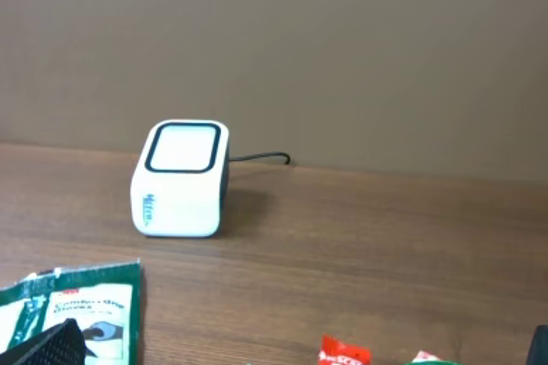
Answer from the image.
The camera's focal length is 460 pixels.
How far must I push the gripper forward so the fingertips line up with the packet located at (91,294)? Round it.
21 centimetres

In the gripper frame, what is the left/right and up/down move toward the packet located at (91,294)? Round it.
Left: 17 centimetres, down: 16 centimetres

